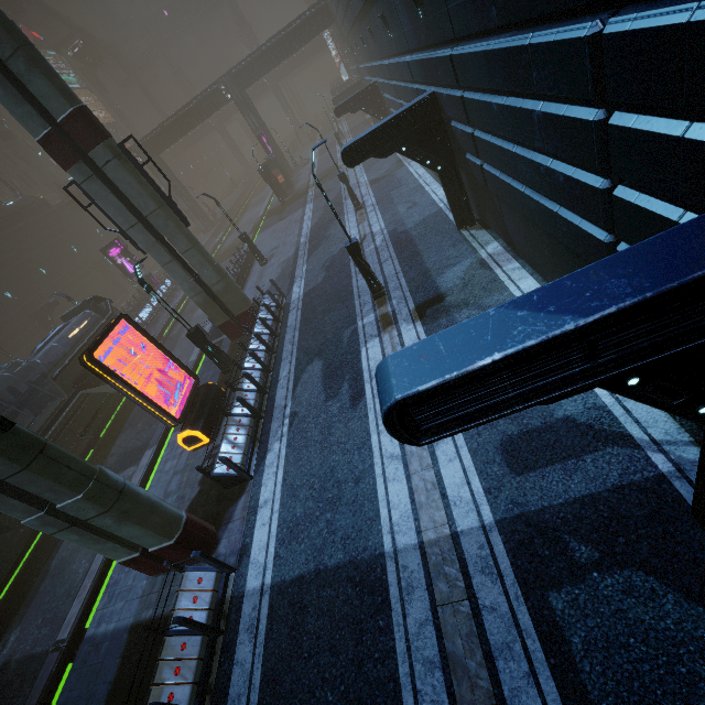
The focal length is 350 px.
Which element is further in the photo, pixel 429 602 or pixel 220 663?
pixel 220 663

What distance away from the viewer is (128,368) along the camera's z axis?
22656 millimetres

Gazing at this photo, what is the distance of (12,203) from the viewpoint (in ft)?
132

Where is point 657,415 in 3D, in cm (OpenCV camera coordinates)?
(549, 114, 636)

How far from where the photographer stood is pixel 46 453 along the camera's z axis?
679 centimetres

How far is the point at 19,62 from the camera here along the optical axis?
36.0ft

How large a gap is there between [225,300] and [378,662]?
1457cm

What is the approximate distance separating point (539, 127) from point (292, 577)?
9.99 metres

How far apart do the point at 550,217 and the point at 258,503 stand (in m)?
9.87

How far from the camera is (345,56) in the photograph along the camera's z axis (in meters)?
47.4

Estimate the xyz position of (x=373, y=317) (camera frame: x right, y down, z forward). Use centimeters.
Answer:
(81, -130, 1324)

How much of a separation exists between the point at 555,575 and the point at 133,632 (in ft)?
32.1

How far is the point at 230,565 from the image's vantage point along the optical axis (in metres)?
8.66

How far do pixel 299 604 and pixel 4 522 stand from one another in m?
14.7

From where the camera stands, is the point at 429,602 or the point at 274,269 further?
the point at 274,269

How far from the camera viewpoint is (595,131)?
4.70 metres

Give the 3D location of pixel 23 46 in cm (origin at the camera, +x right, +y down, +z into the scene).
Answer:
(-1011, -940, 1084)

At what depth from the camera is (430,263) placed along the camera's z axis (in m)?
13.9

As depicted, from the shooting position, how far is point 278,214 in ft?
112

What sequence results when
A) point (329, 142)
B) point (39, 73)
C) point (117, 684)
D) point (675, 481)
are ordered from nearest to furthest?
point (675, 481)
point (117, 684)
point (39, 73)
point (329, 142)

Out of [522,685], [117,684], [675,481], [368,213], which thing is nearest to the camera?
[522,685]

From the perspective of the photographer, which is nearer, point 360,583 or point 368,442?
point 360,583

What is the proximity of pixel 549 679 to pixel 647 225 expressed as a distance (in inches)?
244
